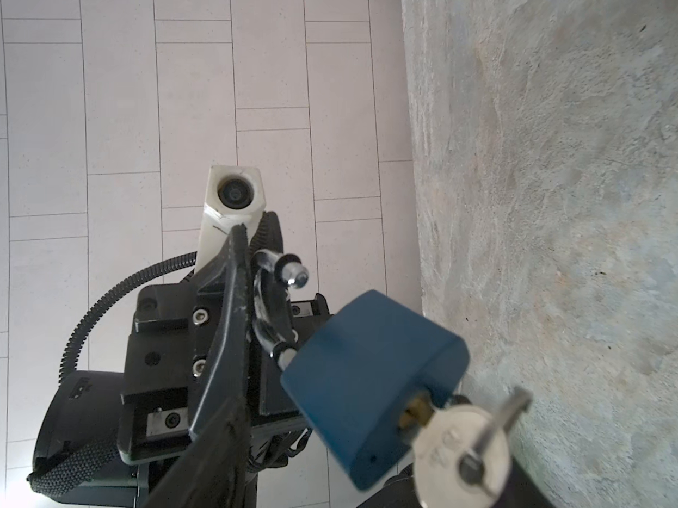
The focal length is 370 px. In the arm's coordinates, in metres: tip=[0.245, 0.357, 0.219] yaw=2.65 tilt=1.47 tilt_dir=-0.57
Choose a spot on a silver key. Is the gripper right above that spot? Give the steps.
Silver key: pixel (454, 447)
Spot straight below the gripper: right of the image
Gap right in the image: about 0.019 m (measured in the arm's xy plane; from this camera angle, the point appears left of the landing spot)
Gap up in the image: about 0.010 m
Image right, in the arm's axes = (cos(yaw), sin(yaw)) = (cos(2.65), sin(2.65)) = (-0.882, 0.472)
Image up, in the arm's axes = (-sin(yaw), cos(yaw)) = (-0.472, -0.882)
Move = gap right * image right + gap up * image up = 0.019 * (-0.882, 0.472) + 0.010 * (-0.472, -0.882) = (-0.021, 0.000) m
New position = tip + move = (0.245, 0.357) + (-0.021, 0.000) = (0.224, 0.357) m
Distance to move = sqrt((-0.021)^2 + 0.000^2) = 0.021 m
Lined up (within 0.02 m)? 0.021 >= 0.02, so no
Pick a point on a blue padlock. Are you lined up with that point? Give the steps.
Blue padlock: pixel (373, 365)
Spot straight below the gripper: right of the image
Gap right in the image: about -0.003 m
Gap up in the image: about 0.012 m
Image right, in the arm's axes = (cos(yaw), sin(yaw)) = (cos(2.65), sin(2.65)) = (-0.882, 0.472)
Image up, in the arm's axes = (-sin(yaw), cos(yaw)) = (-0.472, -0.882)
Move = gap right * image right + gap up * image up = -0.003 * (-0.882, 0.472) + 0.012 * (-0.472, -0.882) = (-0.003, -0.012) m
New position = tip + move = (0.245, 0.357) + (-0.003, -0.012) = (0.242, 0.345) m
Distance to move = sqrt((-0.003)^2 + (-0.012)^2) = 0.012 m
Lined up (within 0.02 m)? 0.012 < 0.02, so yes
